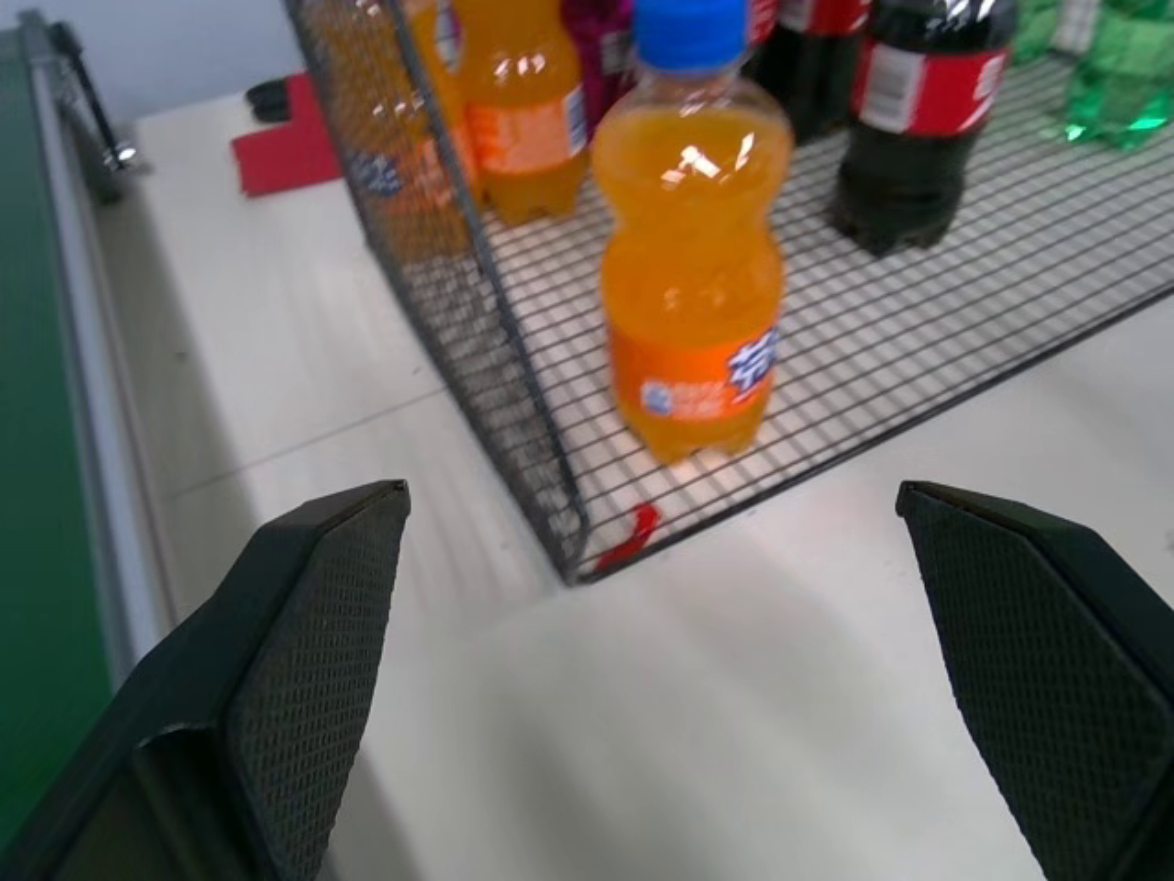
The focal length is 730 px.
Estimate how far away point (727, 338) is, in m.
0.234
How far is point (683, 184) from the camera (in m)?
0.199
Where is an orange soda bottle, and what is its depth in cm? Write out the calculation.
Pixel: (520, 74)
Endpoints: (468, 113), (581, 101)
Span in pixels = sqrt((581 - 468)^2 + (113 - 101)^2) = 114 px
Actual span: about 5.7 cm
Distance = focal length * actual span / span in pixels = 730 * 5.7 / 114 = 36.5 cm
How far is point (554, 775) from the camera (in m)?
0.214
